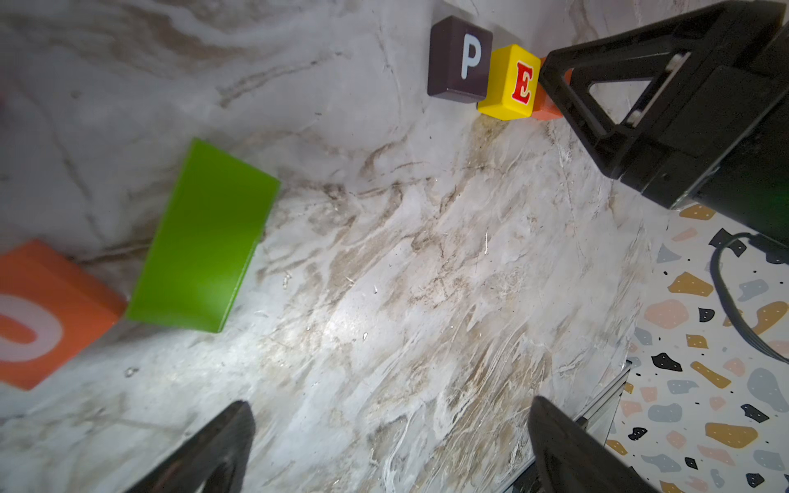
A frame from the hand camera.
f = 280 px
distance from camera to the green bar at (204, 239) (inches): 3.7
the green bar at (204, 239) alignment move from the tool axis (inches; positive means right and up): (-2.5, 1.9)
